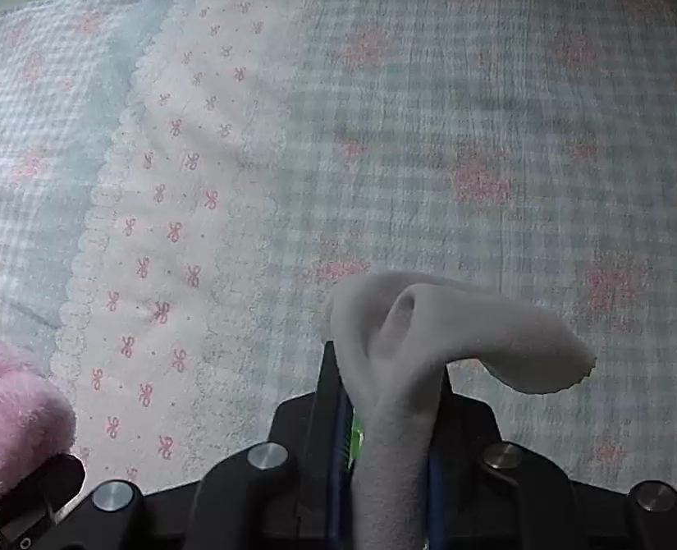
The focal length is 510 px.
> Which is at less depth: the spot at (601, 222) or the spot at (107, 168)?
the spot at (601, 222)
> What's the as-the-crow-flies distance from the spot at (624, 195) to the spot at (152, 14)? A rough figure will do. Write numbers in words.
five hundred six millimetres
> How far is the spot at (35, 493) to the spot at (513, 260)? A rough figure will do. Write numbers in words.
two hundred eighty-six millimetres
> If I'm looking through this camera, how far away is the spot at (513, 260)? A rough figure will do. Write numbers in words.
three hundred seven millimetres
